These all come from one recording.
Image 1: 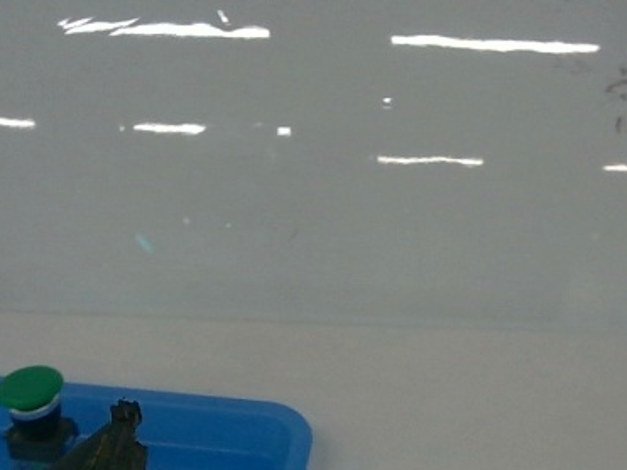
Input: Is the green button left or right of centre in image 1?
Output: Left.
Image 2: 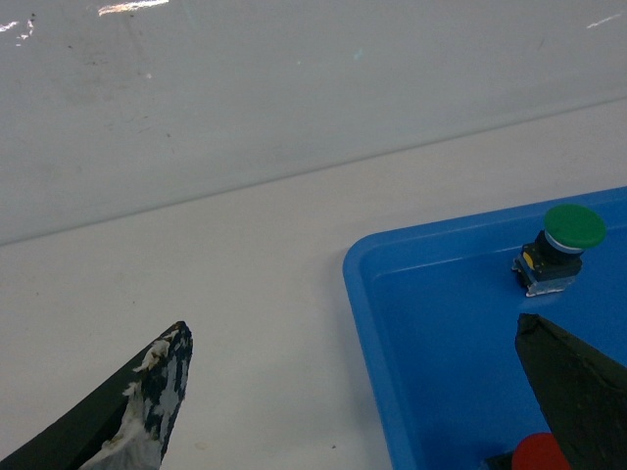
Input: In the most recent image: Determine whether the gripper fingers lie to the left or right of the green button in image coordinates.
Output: Left.
